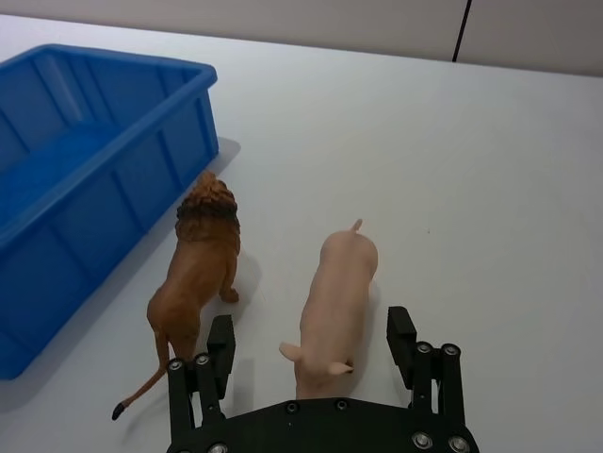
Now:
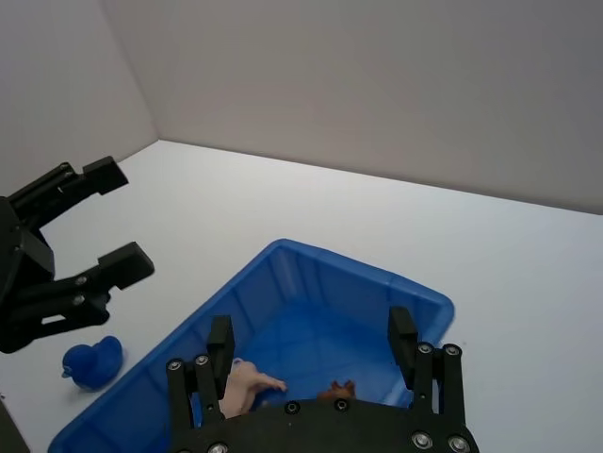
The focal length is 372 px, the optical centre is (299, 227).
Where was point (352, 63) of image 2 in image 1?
out of view
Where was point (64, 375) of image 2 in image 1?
out of view
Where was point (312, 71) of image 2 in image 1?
out of view
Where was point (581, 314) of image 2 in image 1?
[339, 106]
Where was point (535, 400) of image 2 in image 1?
[295, 159]
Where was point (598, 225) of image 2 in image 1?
[363, 53]
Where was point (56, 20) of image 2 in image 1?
out of view
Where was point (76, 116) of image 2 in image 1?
out of view
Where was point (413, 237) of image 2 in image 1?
hidden
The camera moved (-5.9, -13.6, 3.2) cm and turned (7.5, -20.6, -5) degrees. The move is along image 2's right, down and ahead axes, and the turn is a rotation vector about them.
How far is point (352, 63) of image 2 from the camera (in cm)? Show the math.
Match in image 1: out of view, so can't triangulate
Estimated depth ≈ 47.0 cm
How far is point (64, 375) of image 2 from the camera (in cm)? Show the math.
Match in image 1: out of view, so can't triangulate
Estimated depth ≈ 33.6 cm
